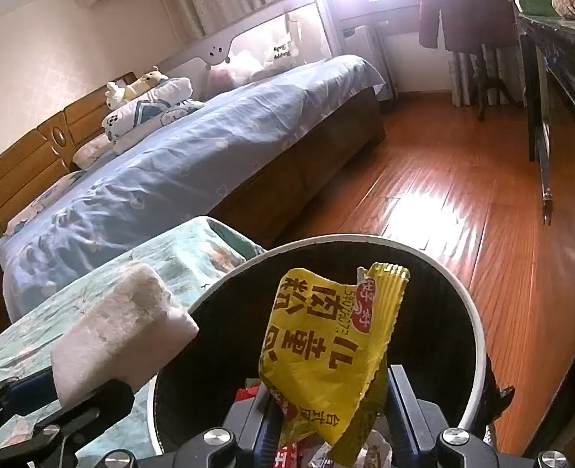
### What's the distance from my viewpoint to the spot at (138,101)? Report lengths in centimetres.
174

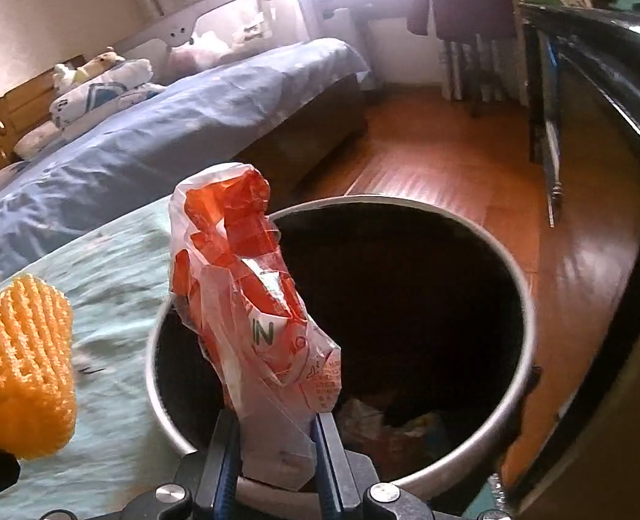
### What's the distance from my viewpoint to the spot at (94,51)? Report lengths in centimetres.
244

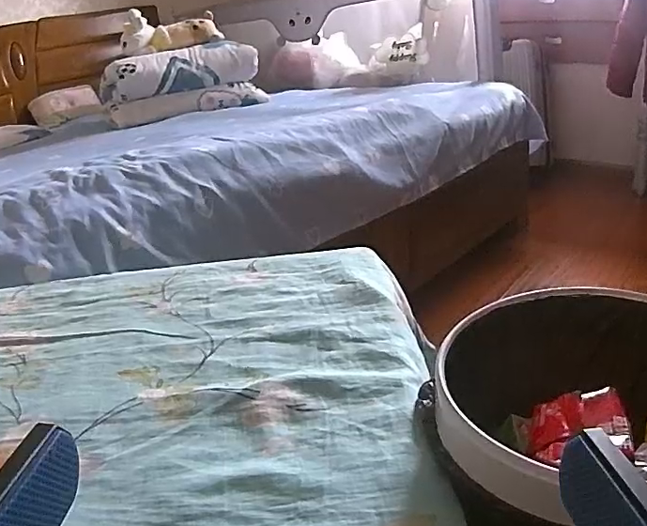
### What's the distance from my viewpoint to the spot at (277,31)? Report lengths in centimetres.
252

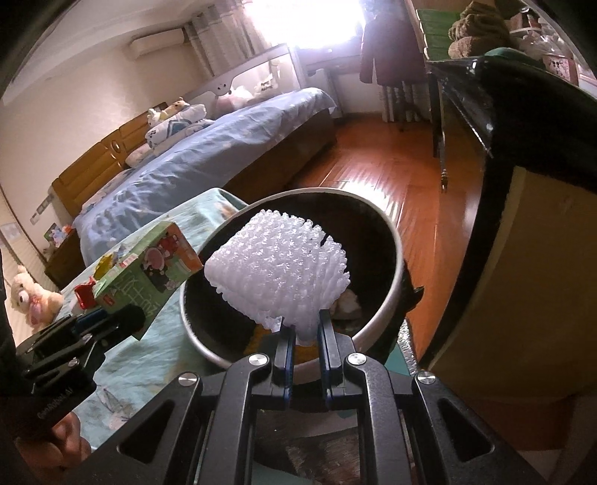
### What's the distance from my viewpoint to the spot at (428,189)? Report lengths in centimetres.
102

